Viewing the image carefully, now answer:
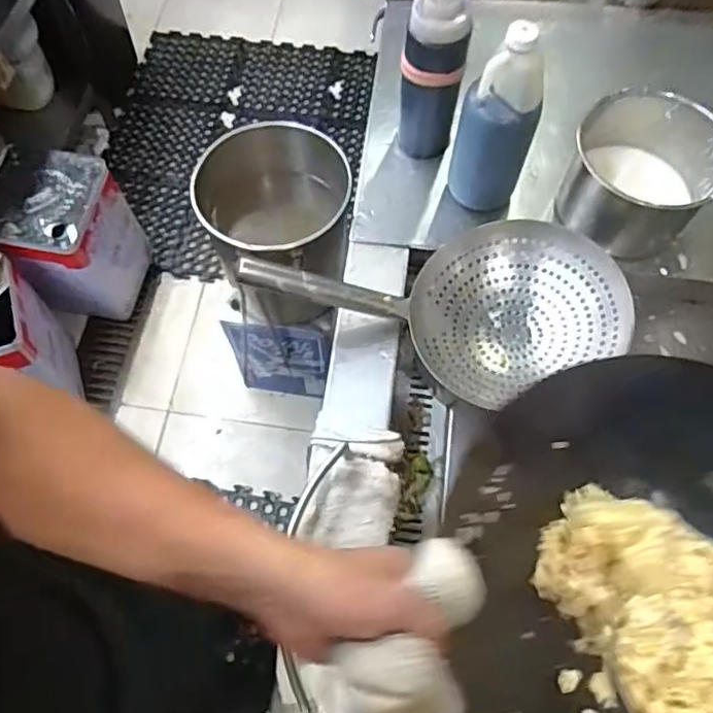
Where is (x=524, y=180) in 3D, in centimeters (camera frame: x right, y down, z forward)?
(22.5, -23.5, 80.5)

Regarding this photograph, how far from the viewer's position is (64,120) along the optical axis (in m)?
1.77

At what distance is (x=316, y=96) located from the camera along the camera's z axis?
194.5 centimetres

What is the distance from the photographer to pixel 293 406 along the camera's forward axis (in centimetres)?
148.1

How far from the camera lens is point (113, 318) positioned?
158.1 centimetres

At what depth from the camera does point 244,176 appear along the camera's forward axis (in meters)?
1.14

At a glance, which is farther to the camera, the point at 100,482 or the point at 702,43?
the point at 702,43

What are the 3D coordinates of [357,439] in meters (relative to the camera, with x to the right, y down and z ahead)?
(0.000, 0.090, 0.645)

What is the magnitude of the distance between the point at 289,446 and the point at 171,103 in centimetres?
121.9

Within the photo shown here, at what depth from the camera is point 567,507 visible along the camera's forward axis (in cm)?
55.1

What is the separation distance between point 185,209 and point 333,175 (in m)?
0.76

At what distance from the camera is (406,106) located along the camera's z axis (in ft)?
2.70

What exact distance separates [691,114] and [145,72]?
180.3cm

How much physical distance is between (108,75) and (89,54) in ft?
0.35

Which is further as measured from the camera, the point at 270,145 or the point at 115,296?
the point at 115,296

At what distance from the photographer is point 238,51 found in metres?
2.03

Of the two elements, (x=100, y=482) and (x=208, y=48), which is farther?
(x=208, y=48)

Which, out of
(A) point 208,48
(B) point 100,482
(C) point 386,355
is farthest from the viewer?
(A) point 208,48

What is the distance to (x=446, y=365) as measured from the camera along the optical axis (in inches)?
27.49

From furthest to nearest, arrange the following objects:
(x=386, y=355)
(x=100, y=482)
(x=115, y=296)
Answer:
(x=115, y=296), (x=386, y=355), (x=100, y=482)

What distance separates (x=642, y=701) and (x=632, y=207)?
0.52m

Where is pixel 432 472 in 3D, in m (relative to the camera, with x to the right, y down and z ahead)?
(0.089, 0.137, 0.706)

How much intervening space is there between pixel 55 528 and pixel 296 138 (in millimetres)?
873
